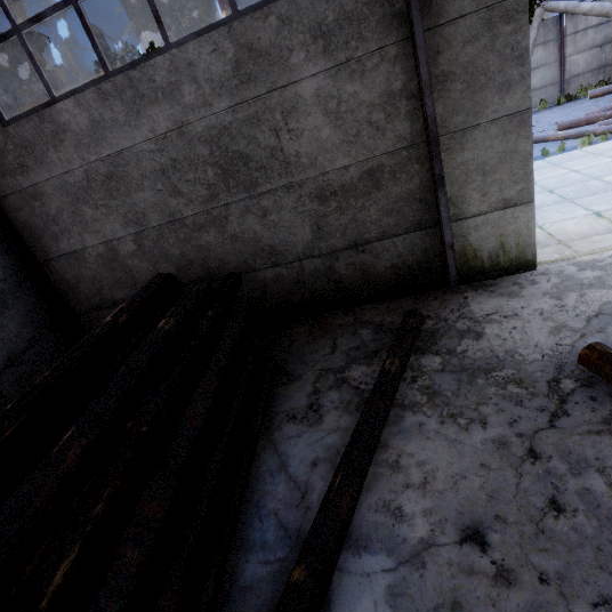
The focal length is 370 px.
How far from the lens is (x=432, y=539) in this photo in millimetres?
3196

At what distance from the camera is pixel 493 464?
3.61m

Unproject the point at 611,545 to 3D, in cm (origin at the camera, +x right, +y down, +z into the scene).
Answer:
(225, 176, 283)

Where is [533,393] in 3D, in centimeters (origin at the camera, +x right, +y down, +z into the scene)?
(251, 96, 417)

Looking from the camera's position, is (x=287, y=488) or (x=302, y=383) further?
(x=302, y=383)

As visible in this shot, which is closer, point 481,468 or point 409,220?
point 481,468

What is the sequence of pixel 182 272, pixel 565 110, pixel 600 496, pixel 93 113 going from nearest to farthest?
pixel 600 496
pixel 93 113
pixel 182 272
pixel 565 110

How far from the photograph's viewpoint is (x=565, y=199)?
8.54m

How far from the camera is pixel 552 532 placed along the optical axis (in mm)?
3004

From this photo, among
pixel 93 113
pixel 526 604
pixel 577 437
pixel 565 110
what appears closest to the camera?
pixel 526 604

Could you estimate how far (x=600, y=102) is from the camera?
1596 cm

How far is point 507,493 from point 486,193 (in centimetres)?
426

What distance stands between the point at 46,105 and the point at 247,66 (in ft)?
11.4

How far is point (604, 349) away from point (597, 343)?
129 mm

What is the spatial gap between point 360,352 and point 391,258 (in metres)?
1.80

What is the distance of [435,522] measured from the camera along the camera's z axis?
10.8 ft

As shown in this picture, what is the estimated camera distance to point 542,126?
15.3 m

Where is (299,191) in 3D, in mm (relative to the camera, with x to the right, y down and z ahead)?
(-114, -1898, 5987)

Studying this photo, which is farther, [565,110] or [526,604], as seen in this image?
[565,110]

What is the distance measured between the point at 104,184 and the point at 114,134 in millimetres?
912

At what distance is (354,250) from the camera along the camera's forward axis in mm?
6402

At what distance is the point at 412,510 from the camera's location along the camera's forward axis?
3444 mm

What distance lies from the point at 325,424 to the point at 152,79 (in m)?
5.61
